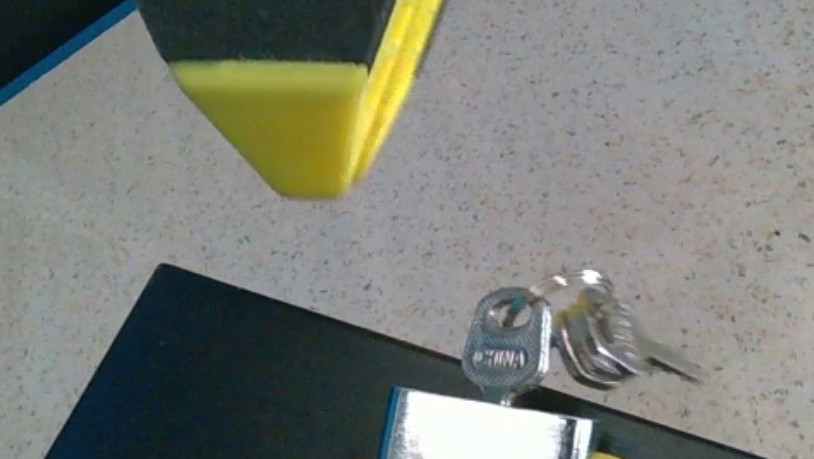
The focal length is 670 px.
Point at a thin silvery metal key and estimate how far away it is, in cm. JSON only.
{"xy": [507, 351], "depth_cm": 9.7}
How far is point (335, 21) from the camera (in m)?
0.096
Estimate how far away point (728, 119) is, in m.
0.315
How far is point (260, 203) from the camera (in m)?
0.420
